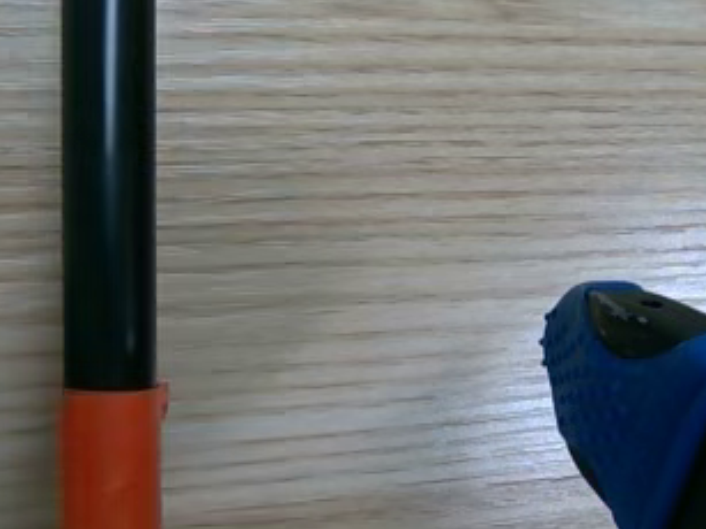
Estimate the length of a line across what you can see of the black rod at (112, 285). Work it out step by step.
True size ≈ 1.2 cm
Endpoints: (63, 285), (155, 285)
Size in pixels = 155 - 63 = 92 px
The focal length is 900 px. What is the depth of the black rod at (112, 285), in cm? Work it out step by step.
Distance from the camera = focal length × true size / size in pixels = 900 × 1.2 / 92 = 11.7 cm
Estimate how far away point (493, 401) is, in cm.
15.6
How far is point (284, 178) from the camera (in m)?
0.142
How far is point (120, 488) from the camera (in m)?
0.114
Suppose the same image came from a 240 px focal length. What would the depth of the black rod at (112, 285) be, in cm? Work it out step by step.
Distance from the camera = focal length × true size / size in pixels = 240 × 1.2 / 92 = 3.1 cm
